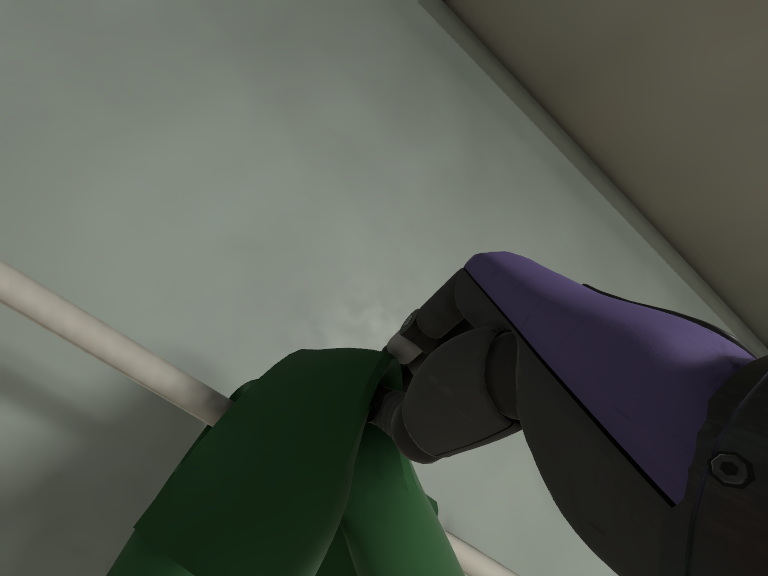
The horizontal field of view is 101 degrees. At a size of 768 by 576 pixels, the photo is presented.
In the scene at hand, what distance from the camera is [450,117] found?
0.60 m

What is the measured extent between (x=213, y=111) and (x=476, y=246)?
1.387 ft

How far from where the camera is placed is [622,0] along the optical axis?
57.4cm

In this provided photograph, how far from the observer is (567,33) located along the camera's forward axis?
64.2 centimetres

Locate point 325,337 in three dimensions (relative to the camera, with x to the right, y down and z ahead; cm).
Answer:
(-7.0, 6.0, 38.3)

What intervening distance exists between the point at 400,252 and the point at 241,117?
10.78 inches

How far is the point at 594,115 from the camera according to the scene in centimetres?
72.6

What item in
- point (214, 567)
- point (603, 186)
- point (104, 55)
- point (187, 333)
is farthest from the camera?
point (603, 186)

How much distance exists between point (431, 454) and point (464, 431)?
0.071 ft

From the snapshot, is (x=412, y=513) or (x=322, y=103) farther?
(x=322, y=103)

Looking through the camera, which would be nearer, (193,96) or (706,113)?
(193,96)

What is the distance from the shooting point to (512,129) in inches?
26.83

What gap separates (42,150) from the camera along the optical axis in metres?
0.31

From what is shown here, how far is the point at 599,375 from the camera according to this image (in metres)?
0.06

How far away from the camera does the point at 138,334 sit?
30.4cm

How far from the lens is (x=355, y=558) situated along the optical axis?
153mm

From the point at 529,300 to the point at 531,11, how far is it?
32.86 inches

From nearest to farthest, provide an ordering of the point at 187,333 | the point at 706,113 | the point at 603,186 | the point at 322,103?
the point at 187,333 < the point at 322,103 < the point at 706,113 < the point at 603,186

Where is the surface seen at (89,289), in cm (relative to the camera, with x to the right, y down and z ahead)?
(-27.5, 0.1, 29.7)

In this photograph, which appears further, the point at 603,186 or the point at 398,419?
the point at 603,186

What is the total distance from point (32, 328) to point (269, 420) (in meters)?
0.29

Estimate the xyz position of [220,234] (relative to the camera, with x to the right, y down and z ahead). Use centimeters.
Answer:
(-18.6, -6.1, 36.2)

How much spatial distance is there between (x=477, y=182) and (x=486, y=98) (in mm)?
227
